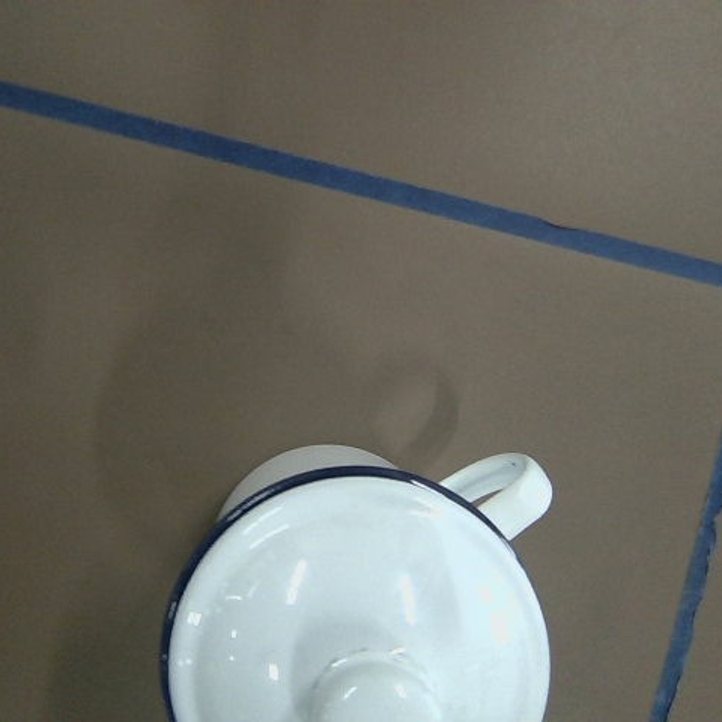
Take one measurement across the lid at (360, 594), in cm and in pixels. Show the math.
Real size ≈ 9.5 cm
Opposite edges: (175, 594), (533, 594)
Size in pixels = 533 - 175 = 358 px
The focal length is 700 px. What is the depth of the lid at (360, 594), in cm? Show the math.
Distance from the camera = focal length * real size / size in pixels = 700 * 9.5 / 358 = 18.6 cm
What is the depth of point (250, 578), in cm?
17.8
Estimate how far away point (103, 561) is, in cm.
28.8
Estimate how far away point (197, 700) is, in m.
0.178
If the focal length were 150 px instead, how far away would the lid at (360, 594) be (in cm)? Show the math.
Distance from the camera = focal length * real size / size in pixels = 150 * 9.5 / 358 = 4.0 cm
